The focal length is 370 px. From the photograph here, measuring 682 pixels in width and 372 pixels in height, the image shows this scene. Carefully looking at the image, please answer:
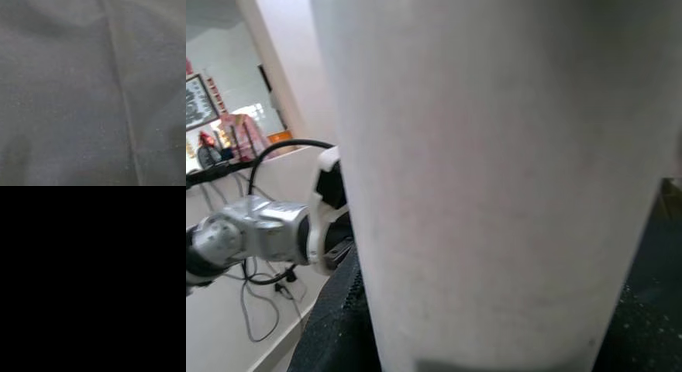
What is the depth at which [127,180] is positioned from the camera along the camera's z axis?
7.01 inches

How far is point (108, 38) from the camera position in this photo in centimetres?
24.1

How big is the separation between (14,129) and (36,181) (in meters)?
0.032

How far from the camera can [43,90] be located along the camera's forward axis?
0.213 metres

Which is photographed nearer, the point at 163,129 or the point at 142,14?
the point at 163,129

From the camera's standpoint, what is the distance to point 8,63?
8.91 inches

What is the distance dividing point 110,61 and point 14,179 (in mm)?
91

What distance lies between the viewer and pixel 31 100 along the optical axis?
8.22 inches

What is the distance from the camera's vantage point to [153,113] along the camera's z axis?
0.660 ft

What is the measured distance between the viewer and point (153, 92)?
0.691 feet

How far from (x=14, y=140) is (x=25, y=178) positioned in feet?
0.072

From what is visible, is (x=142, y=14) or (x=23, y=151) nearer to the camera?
(x=23, y=151)

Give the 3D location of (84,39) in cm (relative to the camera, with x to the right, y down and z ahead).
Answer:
(-0.6, -3.5, 24.0)

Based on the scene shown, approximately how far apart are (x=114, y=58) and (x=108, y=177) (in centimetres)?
7.9

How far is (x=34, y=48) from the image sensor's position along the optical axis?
9.27 inches

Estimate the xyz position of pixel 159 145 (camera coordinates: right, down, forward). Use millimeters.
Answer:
(33, 26, 188)

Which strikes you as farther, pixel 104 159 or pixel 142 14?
pixel 142 14

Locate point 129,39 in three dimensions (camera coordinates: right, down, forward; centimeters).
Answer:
(2.4, -3.5, 24.0)

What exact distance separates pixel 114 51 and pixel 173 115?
0.059 meters

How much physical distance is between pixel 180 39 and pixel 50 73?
0.290 ft

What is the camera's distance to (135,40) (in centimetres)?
24.0
